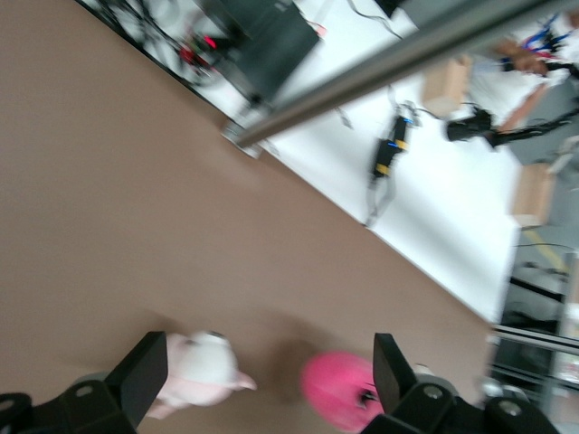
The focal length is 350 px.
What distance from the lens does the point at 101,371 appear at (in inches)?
23.63

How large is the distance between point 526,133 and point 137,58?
1405 mm

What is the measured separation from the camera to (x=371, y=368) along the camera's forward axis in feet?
2.255

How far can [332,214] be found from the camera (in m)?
0.908

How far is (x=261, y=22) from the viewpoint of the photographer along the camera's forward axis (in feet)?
2.262

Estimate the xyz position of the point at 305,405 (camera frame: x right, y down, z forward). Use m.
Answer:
(0.031, 0.442, 0.834)

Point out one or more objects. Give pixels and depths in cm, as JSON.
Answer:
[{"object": "pink toy", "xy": [339, 391], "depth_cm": 64.4}, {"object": "small pink-and-white plush animal", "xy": [204, 371], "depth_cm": 52.5}]

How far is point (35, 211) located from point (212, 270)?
12.52 inches

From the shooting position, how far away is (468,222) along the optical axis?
1.270m

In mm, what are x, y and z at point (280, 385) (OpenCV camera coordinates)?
(-26, 377, 799)

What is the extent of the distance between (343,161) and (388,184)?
0.605 feet

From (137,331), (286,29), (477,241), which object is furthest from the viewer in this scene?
(477,241)

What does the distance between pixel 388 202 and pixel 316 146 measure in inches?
11.65

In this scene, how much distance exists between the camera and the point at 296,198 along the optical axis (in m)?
0.845

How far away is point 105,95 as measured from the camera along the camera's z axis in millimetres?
620

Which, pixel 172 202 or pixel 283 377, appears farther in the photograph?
pixel 283 377

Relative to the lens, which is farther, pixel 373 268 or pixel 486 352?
pixel 486 352

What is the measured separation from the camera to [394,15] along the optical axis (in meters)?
1.070
